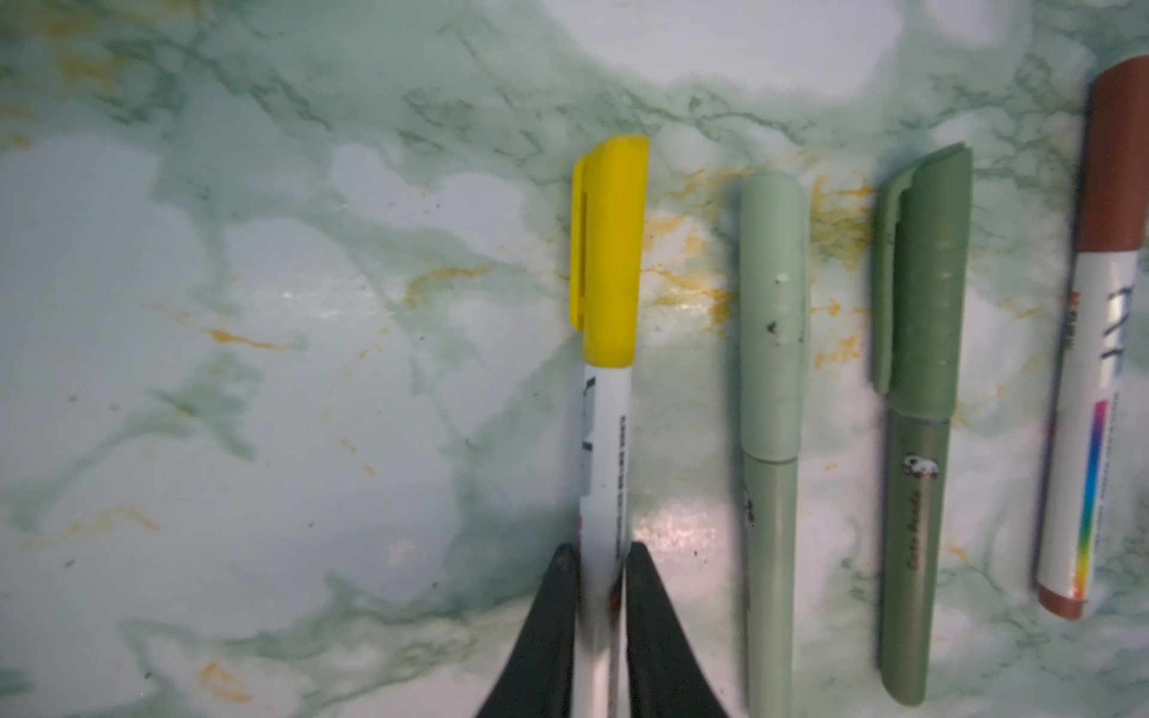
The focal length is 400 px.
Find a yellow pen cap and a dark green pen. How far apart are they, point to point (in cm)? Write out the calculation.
Yellow pen cap: at (608, 205), depth ≈ 7.5 cm
Dark green pen: at (923, 203), depth ≈ 8.8 cm
Offset across the image ≈ 6.9 cm
Depth offset = 8.8 - 7.5 = 1.3 cm
Straight-line distance = sqrt(offset across the image^2 + depth offset^2) = sqrt(6.9^2 + 1.3^2) = 7.0 cm
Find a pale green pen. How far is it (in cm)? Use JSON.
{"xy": [775, 210], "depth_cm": 8.1}
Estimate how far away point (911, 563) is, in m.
0.104
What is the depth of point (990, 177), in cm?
10.1
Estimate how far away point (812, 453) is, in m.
0.105
